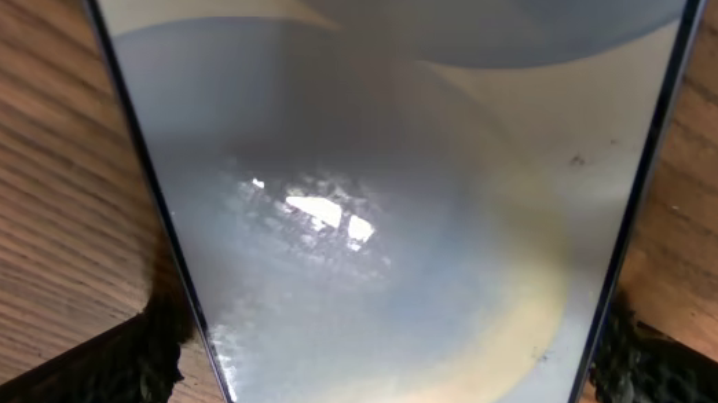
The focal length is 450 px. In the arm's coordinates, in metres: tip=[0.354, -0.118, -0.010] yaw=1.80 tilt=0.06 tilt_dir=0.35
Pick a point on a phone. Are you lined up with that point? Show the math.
Phone: at (395, 87)
Spot straight below the gripper: (387, 335)
Offset right in the image ≈ 0.002 m
Offset up in the image ≈ 0.055 m
Image right, in the arm's axes = (cos(yaw), sin(yaw)) = (cos(1.80), sin(1.80)) = (-0.227, 0.974)
Image up, in the arm's axes = (-sin(yaw), cos(yaw)) = (-0.974, -0.227)
Move = offset right × image right + offset up × image up = 0.002 × (-0.227, 0.974) + 0.055 × (-0.974, -0.227) = (-0.054, -0.011) m
Target = tip + move = (0.354, -0.118) + (-0.054, -0.011) = (0.300, -0.129) m
Distance to move = √((-0.054)² + (-0.011)²) = 0.055 m
Lined up (within 0.02 m)? 0.055 ≥ 0.02, so no
